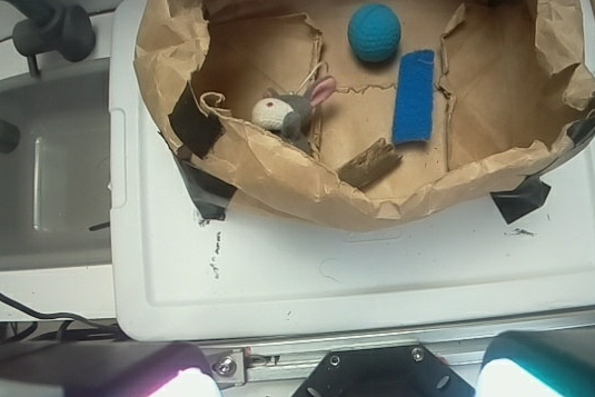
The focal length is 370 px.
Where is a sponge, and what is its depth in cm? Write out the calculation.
Pixel: (415, 96)
Endpoints: (411, 142), (417, 50)
Apparent span = √((417 - 411)² + (142 - 50)²) = 92 px
Real span ≈ 7.1 cm
Depth = focal length · real span / apparent span = 370 · 7.1 / 92 = 28.6 cm
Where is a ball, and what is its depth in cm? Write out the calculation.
Pixel: (375, 32)
Endpoints: (374, 3), (374, 63)
Apparent span = 63 - 3 = 60 px
Real span ≈ 4.2 cm
Depth = focal length · real span / apparent span = 370 · 4.2 / 60 = 25.9 cm
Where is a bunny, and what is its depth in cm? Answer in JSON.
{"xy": [287, 110], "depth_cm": 24.3}
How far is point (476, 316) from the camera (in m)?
0.279
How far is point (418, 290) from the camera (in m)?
0.281
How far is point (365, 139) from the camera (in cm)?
29.3
